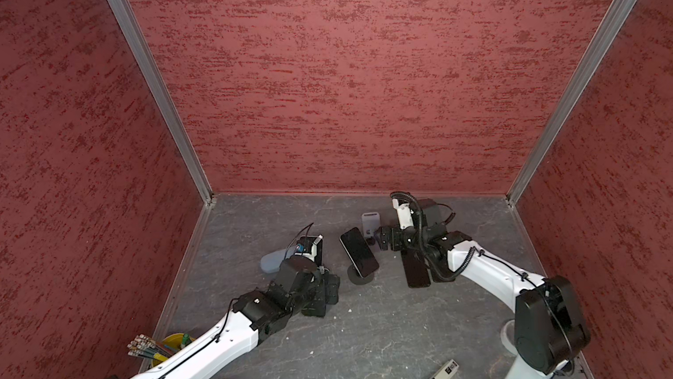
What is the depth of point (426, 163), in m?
1.14
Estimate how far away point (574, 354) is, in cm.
49.7
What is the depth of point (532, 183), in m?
1.17
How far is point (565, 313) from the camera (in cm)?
51.5
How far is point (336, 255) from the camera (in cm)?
106.3
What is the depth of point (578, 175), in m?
0.94
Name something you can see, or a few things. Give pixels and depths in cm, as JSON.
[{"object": "dark round stand", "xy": [355, 277], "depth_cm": 97.1}]
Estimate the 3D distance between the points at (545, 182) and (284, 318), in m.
0.99
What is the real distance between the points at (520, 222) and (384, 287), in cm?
62.9
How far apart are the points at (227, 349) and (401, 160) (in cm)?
85.6
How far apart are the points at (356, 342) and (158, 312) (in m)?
0.61
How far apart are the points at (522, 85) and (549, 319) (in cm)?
74.0
